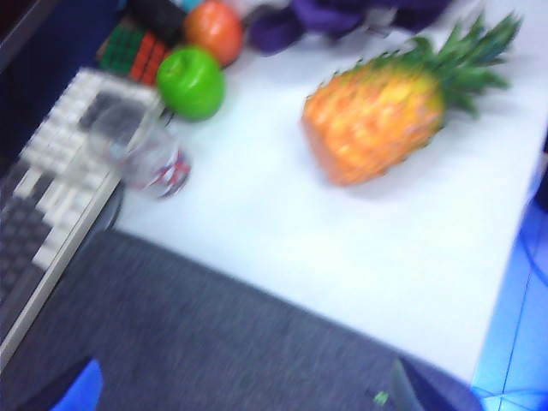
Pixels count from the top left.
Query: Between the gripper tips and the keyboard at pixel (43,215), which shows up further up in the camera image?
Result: the keyboard at pixel (43,215)
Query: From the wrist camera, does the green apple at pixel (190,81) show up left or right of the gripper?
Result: left
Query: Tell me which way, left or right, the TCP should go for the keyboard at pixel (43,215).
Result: left
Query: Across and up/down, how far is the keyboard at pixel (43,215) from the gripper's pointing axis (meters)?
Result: left by 0.264; down by 0.144
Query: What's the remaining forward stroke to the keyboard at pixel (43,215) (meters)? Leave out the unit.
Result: 0.316
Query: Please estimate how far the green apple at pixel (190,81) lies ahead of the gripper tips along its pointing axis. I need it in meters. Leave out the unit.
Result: 0.395
